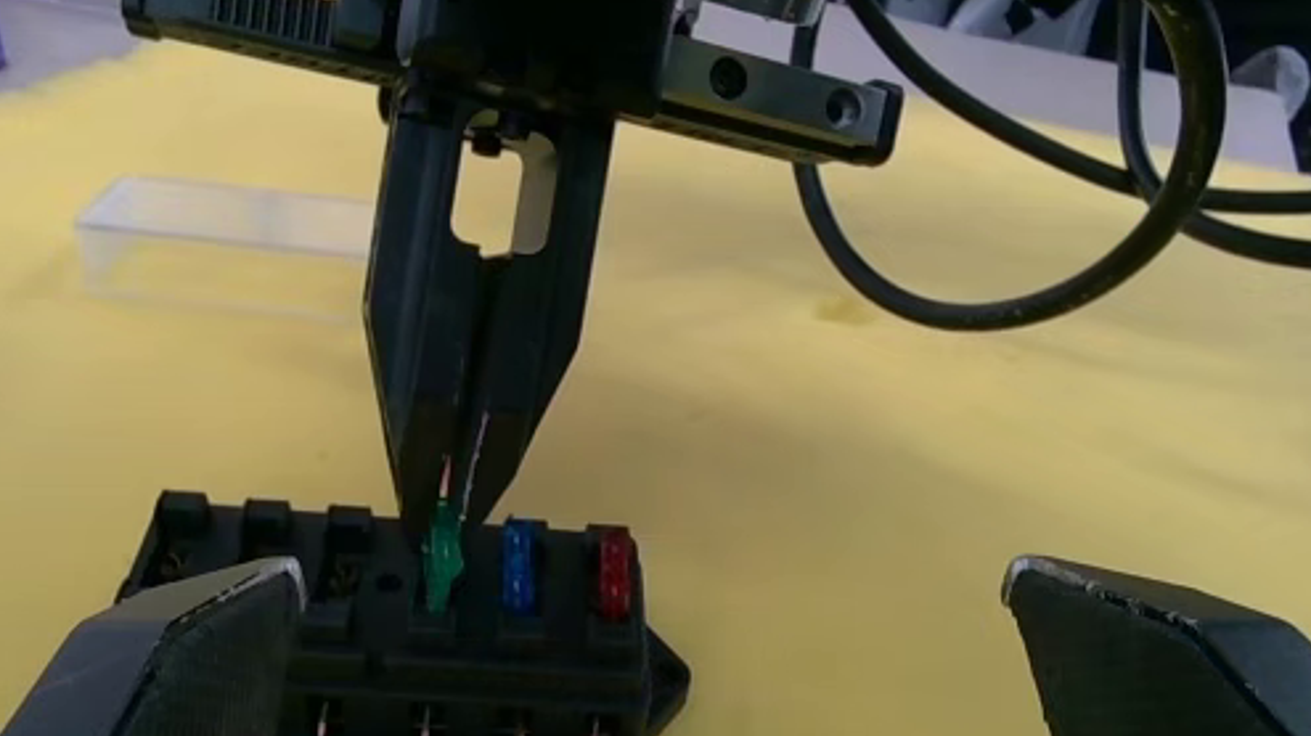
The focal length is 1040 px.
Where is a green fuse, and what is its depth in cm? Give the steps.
Pixel: (440, 549)
Opposite edges: (444, 501), (444, 607)
Size in the image = 607 − 501 = 106 px
Real size ≈ 1.8 cm
Distance from the camera = focal length × real size / size in the image = 1040 × 1.8 / 106 = 17.7 cm
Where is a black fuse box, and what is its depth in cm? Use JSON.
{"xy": [488, 702], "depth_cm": 17.7}
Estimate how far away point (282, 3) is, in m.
0.159
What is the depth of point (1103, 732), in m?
0.086
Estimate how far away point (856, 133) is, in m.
0.165
